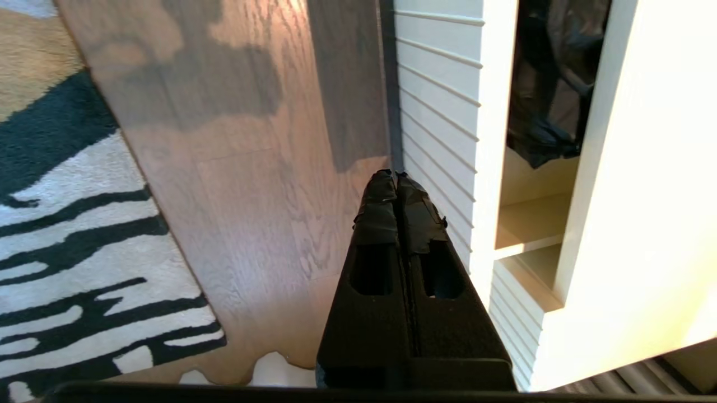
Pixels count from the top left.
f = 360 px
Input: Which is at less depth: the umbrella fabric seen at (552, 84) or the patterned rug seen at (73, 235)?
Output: The umbrella fabric
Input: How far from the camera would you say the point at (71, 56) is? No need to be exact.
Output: ~49 centimeters
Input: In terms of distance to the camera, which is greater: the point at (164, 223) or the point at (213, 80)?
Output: The point at (164, 223)
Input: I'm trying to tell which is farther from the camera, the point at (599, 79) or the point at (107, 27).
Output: The point at (107, 27)
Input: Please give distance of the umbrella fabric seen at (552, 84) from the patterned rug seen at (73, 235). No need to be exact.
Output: ~73 centimeters
